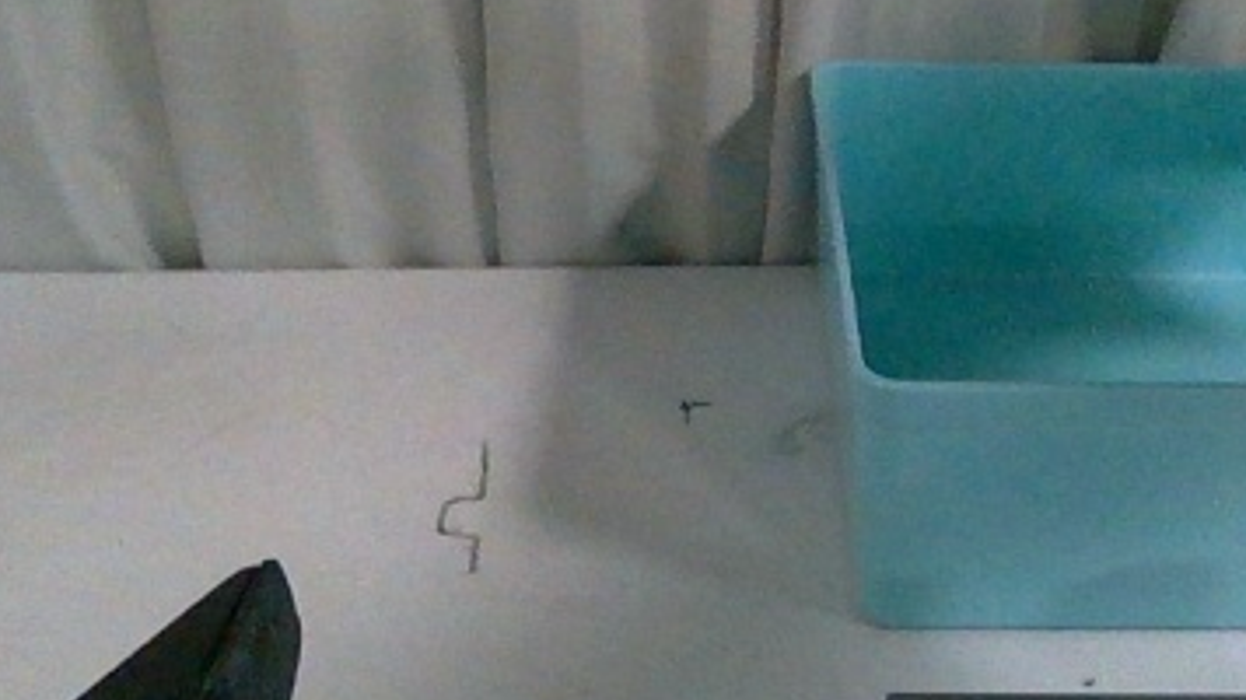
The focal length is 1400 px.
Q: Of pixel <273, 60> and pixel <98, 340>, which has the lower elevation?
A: Pixel <98, 340> is lower.
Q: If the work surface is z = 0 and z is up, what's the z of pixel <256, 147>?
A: It's 67 millimetres up.
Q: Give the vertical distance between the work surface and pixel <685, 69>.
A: Its height is 100 millimetres.
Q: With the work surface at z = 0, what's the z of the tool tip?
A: The tips are 264 millimetres up.
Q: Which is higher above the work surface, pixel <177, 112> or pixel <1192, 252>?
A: It's pixel <177, 112>.
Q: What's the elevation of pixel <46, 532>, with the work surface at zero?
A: Its height is 0 millimetres.
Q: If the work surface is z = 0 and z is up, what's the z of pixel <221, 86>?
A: It's 97 millimetres up.
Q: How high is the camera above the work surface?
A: The camera is at 336 millimetres.
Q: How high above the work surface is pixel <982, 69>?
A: Its height is 106 millimetres.
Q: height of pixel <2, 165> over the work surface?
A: Its height is 61 millimetres.
